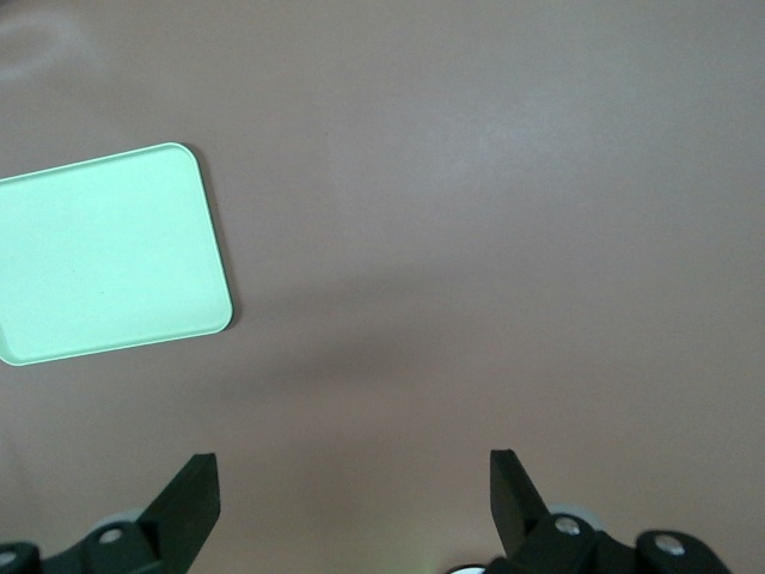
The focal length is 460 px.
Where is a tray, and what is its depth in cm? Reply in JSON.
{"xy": [110, 257], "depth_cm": 65.4}
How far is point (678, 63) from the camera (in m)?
0.551
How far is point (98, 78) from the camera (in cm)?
61.4
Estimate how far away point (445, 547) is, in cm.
69.6
